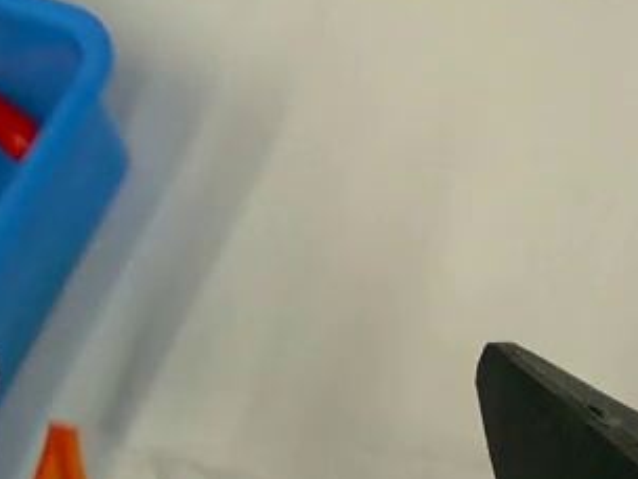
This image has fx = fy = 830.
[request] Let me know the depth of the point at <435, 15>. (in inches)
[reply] Approx. 22.7 inches
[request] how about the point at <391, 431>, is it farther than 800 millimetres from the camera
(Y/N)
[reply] N
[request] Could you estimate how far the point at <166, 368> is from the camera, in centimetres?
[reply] Approx. 50.9 centimetres
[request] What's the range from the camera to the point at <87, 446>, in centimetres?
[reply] Approx. 49.8 centimetres
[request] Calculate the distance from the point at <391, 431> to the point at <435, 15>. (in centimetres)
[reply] Approx. 28.6 centimetres
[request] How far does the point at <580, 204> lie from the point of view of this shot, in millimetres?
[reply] Approx. 508 millimetres
